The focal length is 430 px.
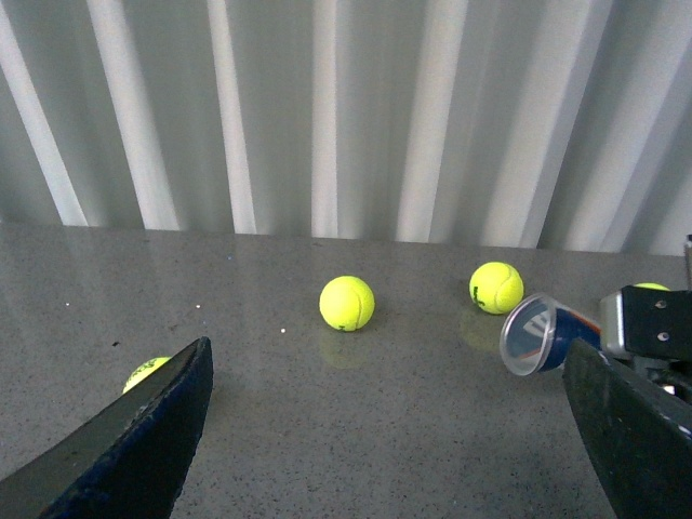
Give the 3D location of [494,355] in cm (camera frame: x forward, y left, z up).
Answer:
(51.5, -17.8, -10.7)

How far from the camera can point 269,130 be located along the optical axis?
26.12 inches

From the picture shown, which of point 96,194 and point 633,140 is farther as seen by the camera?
point 96,194

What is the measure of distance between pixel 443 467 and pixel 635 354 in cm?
19.7

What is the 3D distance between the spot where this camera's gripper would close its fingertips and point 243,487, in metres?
0.319

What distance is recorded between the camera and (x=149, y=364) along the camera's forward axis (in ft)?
1.290

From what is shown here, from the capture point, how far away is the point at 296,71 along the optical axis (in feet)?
2.013

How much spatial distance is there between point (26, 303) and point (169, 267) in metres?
0.180

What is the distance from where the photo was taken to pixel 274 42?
1.954 feet

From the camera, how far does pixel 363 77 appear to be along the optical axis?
61.0 cm

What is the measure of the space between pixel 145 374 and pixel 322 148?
420mm

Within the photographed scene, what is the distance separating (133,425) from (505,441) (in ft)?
1.358

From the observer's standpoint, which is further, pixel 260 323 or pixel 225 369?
pixel 260 323

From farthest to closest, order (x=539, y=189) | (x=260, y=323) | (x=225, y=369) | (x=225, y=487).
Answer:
(x=539, y=189), (x=260, y=323), (x=225, y=369), (x=225, y=487)

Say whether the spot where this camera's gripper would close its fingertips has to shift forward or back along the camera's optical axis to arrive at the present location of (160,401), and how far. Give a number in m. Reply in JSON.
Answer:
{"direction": "back", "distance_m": 0.025}

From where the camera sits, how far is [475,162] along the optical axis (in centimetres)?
68.7

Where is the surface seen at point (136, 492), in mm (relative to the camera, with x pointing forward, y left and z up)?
(71, 35, -38)

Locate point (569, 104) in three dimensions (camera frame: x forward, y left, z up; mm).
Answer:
(612, -320, 231)

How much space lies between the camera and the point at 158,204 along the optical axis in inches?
28.57

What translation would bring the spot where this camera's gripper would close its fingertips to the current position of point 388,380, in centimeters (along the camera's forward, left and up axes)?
(37.0, -3.8, -10.3)

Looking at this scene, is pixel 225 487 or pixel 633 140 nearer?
pixel 225 487

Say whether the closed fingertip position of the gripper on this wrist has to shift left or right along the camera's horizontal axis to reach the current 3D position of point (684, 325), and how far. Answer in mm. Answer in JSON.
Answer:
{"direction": "right", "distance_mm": 192}

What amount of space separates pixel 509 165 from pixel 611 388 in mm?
664

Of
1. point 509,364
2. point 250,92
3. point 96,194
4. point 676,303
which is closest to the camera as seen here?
point 676,303

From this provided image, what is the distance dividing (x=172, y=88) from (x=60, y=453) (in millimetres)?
677

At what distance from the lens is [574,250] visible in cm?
75.7

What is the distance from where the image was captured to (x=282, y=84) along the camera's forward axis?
0.628m
